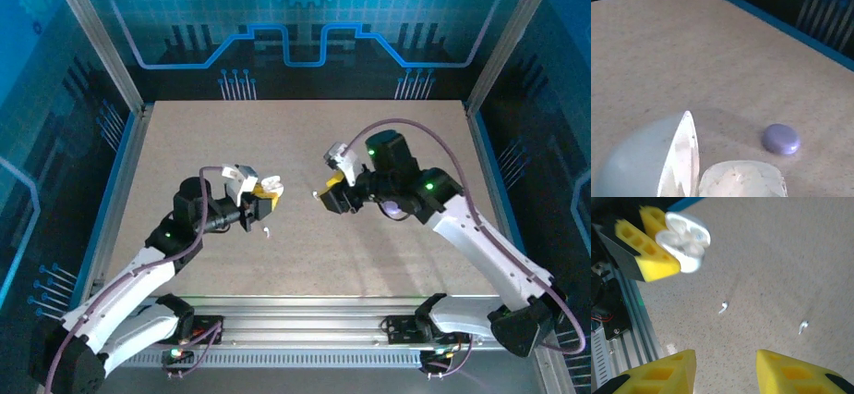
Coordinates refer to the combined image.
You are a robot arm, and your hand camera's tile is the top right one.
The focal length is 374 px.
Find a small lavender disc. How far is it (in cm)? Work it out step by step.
Position in the image: (779, 139)
Edge pixels: (762, 133), (799, 146)
Size in pixels = √((799 − 762)² + (146 − 133)²) = 39 px
Physical size ≈ 5.1 cm
Depth = focal length × physical size / size in pixels = 374 × 5.1 / 39 = 48.9 cm
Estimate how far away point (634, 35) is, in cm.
62.4
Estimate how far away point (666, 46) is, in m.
0.625
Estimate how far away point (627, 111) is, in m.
0.484
